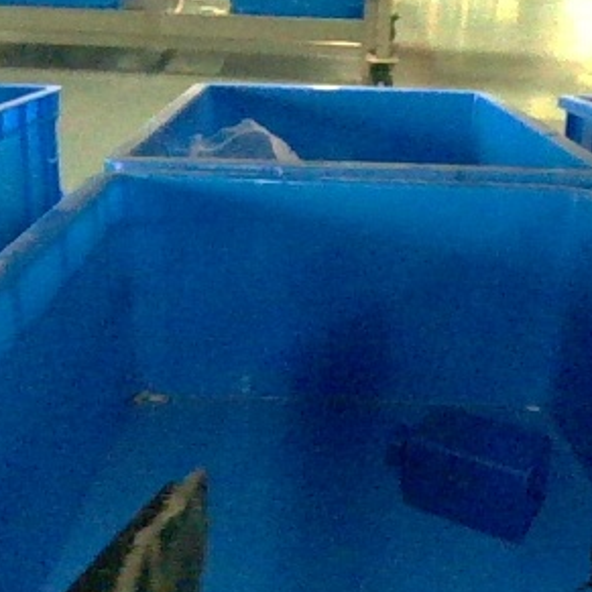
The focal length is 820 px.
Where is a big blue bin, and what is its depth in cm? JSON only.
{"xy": [424, 135], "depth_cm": 97.5}
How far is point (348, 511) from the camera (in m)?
0.461
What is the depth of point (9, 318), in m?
0.331
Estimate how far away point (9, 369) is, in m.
0.333
